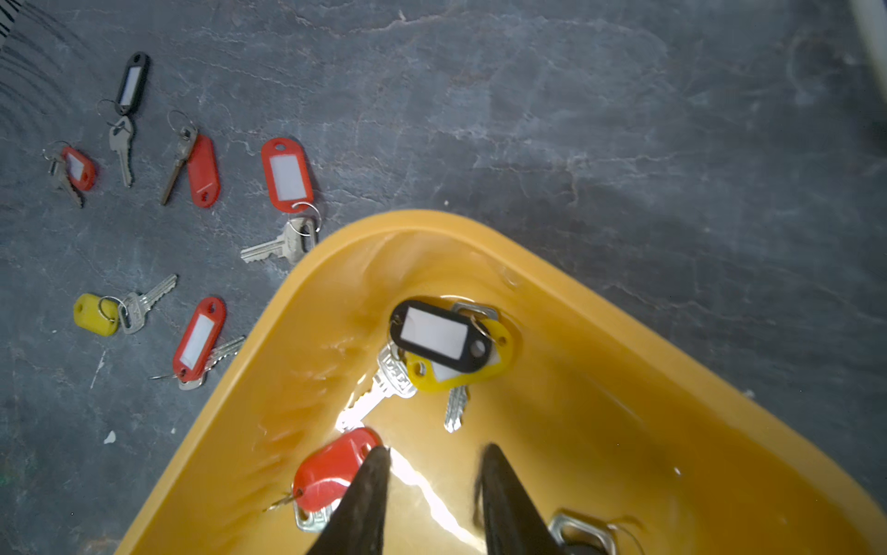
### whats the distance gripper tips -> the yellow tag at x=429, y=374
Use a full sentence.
The yellow tag at x=429, y=374 lies roughly 4.5 centimeters from the fingertips.

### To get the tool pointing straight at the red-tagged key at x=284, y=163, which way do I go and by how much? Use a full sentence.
Depth aside, aligning with the red-tagged key at x=284, y=163 needs a move of 8.6 centimeters left and 6.3 centimeters up.

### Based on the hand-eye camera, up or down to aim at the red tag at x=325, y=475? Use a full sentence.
Per the wrist feed, pointing the jaws at the red tag at x=325, y=475 needs a move down.

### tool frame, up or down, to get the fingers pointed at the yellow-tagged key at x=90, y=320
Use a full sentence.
In the gripper's frame, pointing straight at the yellow-tagged key at x=90, y=320 requires the gripper to move down.

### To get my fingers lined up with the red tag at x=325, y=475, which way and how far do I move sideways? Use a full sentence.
The off-center distance of the red tag at x=325, y=475 from the gripper centerline is 5.3 centimeters left.

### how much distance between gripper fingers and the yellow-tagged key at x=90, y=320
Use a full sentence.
The straight-line distance between the gripper tips and the yellow-tagged key at x=90, y=320 is 27.0 centimeters.

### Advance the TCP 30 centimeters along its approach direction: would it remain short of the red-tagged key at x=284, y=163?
Nope

